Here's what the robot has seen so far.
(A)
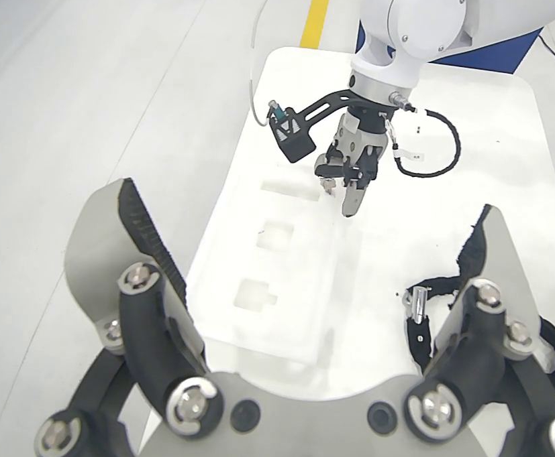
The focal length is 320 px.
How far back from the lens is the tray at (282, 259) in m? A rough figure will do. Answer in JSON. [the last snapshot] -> {"value_m": 0.47}
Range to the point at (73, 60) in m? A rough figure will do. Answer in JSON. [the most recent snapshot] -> {"value_m": 1.62}
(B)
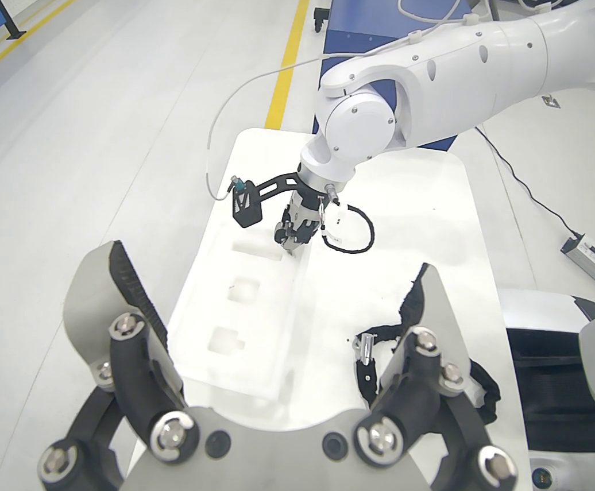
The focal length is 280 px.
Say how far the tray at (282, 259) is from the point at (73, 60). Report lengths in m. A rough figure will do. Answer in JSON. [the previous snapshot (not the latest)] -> {"value_m": 1.79}
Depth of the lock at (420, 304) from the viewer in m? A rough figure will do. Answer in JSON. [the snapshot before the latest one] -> {"value_m": 0.43}
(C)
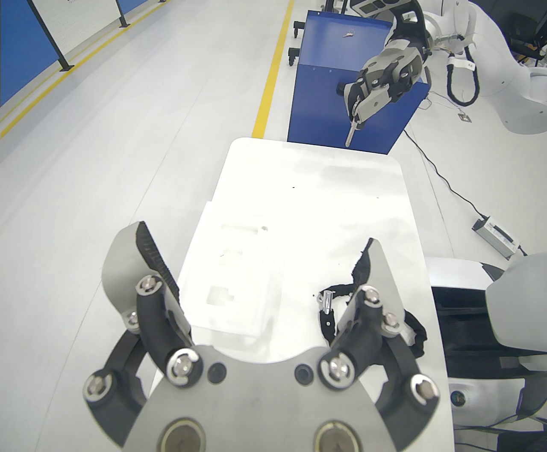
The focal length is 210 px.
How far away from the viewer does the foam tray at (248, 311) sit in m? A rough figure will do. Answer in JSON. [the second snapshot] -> {"value_m": 0.46}
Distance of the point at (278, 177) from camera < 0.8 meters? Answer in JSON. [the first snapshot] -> {"value": true}
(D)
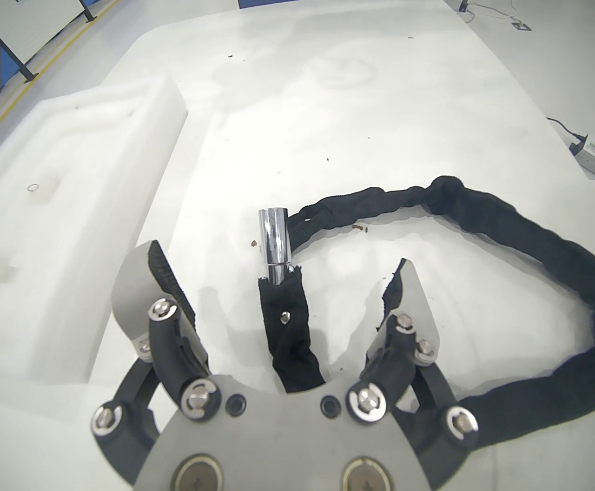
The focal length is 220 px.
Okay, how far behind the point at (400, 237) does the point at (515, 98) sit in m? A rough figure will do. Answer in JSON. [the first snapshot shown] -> {"value_m": 0.09}
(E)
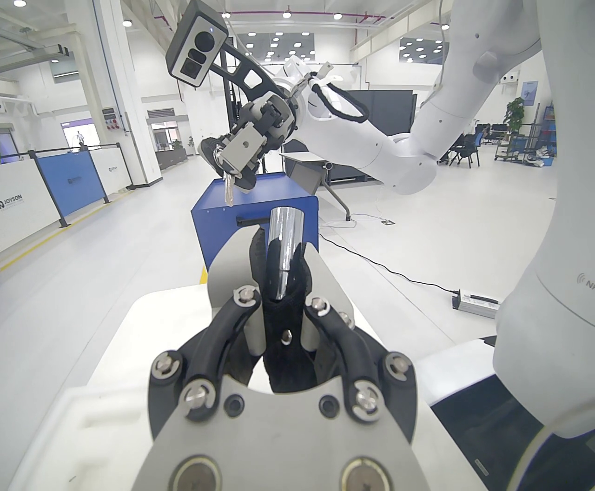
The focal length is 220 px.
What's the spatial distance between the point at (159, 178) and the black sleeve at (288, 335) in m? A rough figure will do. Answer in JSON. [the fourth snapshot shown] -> {"value_m": 0.20}
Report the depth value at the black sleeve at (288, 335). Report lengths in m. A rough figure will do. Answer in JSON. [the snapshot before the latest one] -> {"value_m": 0.13}
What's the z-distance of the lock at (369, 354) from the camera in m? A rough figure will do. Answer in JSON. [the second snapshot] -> {"value_m": 0.44}
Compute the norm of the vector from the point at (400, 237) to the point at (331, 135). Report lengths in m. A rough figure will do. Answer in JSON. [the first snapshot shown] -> {"value_m": 0.24}
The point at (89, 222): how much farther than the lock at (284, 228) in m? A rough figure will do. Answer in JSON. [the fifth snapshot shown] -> {"value_m": 3.35}
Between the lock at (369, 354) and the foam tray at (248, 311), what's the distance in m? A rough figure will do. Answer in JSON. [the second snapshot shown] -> {"value_m": 0.21}
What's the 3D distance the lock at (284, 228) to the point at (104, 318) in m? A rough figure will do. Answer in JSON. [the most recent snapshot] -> {"value_m": 1.87}
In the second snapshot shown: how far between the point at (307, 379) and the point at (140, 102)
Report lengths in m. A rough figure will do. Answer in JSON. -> {"value_m": 2.00}
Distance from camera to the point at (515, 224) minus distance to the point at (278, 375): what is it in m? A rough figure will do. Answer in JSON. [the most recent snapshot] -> {"value_m": 2.20}
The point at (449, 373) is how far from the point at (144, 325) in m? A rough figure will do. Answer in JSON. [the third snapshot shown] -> {"value_m": 0.94}
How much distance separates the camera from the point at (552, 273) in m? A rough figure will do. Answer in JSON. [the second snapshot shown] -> {"value_m": 1.32}
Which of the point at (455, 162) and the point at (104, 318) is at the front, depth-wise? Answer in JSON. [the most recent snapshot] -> {"value": "point at (104, 318)"}
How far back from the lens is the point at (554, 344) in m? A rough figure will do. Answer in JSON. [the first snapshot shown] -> {"value_m": 0.40}
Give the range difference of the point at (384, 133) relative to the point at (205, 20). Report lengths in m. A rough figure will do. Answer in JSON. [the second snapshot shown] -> {"value_m": -2.00}
